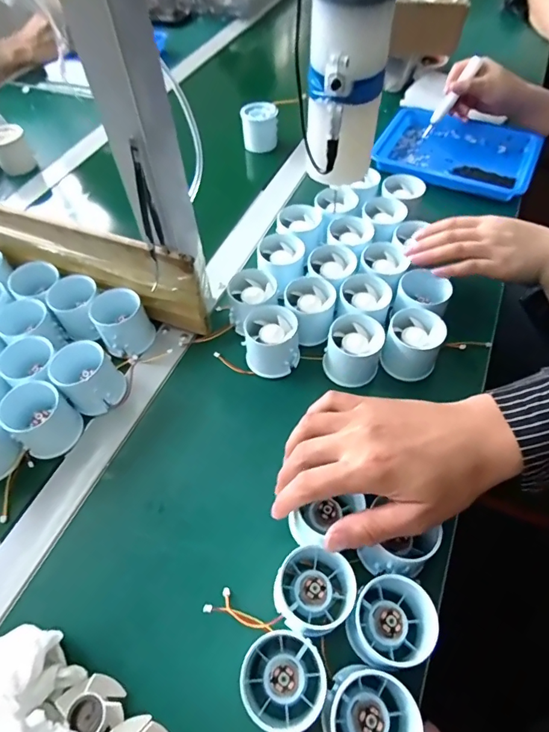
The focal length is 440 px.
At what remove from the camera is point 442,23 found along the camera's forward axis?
29.33 inches

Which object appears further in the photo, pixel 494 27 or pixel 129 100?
pixel 494 27

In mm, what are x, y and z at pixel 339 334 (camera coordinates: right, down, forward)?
(64, -31, 437)

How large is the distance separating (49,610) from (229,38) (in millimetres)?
1285

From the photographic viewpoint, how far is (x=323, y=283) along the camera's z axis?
0.46 meters

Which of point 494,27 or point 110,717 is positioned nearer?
point 110,717

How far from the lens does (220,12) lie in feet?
3.58

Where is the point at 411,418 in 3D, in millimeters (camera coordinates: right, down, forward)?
(97, 37, 310)

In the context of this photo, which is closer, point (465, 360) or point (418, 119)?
point (465, 360)

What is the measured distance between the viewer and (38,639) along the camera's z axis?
297mm

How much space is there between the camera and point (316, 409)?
1.167ft

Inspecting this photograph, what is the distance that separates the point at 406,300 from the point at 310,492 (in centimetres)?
23.0

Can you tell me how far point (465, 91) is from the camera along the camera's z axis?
0.64 metres

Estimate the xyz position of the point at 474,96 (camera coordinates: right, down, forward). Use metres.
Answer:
(0.306, -0.413, 0.673)

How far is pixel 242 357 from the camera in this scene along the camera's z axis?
1.524 feet

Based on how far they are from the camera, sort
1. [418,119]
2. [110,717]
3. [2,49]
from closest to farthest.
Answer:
[110,717] → [418,119] → [2,49]

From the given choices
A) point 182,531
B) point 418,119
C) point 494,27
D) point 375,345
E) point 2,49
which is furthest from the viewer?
point 494,27

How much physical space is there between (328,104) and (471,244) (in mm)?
205

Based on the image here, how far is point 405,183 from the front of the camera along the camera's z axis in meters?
0.56

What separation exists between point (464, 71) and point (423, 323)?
48.2 cm

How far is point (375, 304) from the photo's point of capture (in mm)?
452

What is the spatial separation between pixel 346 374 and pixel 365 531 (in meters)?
0.17

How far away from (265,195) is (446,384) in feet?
0.94
